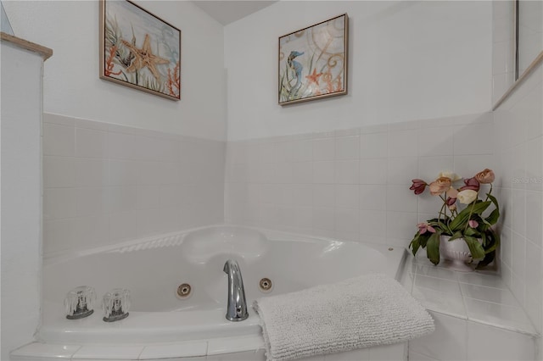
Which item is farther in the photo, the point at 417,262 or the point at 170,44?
the point at 170,44

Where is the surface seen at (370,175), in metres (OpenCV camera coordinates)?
(0.56, -0.03, 1.44)

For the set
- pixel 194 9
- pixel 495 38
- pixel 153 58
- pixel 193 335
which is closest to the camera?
pixel 193 335

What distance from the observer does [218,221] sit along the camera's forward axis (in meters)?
1.94

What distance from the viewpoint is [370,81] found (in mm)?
1447

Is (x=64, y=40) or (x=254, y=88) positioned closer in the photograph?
(x=64, y=40)

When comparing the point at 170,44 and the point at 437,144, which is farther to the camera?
the point at 170,44

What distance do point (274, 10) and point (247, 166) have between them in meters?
1.11

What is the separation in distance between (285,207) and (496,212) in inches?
42.1

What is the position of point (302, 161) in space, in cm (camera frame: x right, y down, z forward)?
(20, -12, 165)

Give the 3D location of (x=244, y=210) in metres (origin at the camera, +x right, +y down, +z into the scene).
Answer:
(-0.20, 0.22, 1.89)

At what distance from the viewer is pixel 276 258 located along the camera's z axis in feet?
5.16

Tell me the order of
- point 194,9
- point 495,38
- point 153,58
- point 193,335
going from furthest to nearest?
1. point 194,9
2. point 153,58
3. point 495,38
4. point 193,335

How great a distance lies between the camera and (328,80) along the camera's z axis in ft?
5.06

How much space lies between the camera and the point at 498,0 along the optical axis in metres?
1.14

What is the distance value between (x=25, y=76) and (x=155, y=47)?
1051 mm

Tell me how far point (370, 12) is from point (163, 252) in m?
1.79

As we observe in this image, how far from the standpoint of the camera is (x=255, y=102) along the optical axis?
186cm

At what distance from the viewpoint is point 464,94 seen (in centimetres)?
122

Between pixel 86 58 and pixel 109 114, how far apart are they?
27 centimetres

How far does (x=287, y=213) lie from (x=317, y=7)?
1.34 metres

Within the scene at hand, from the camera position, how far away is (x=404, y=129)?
4.42 ft

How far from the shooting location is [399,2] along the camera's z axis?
1.37 meters
